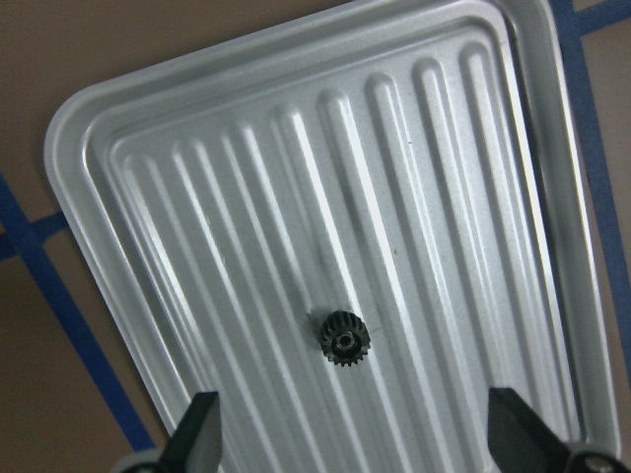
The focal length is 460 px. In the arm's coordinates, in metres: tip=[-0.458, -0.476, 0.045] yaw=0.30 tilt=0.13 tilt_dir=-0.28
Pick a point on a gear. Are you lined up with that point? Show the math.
Gear: pixel (345, 339)
Going straight down, the gripper lands at: (335, 355)
Offset right in the picture ≈ 0.005 m
Offset up in the picture ≈ 0.006 m
Picture right, in the arm's axes = (cos(yaw), sin(yaw)) = (cos(0.30), sin(0.30)) = (0.955, 0.296)
Picture up, in the arm's axes = (-sin(yaw), cos(yaw)) = (-0.296, 0.955)
Move = offset right × picture right + offset up × picture up = 0.005 × (0.955, 0.296) + 0.006 × (-0.296, 0.955) = (0.003, 0.007) m
New position = tip + move = (-0.458, -0.476) + (0.003, 0.007) = (-0.455, -0.469) m
Distance to move = √(0.003² + 0.007²) = 0.008 m
Lined up (within 0.02 m)? 0.008 < 0.02, so yes
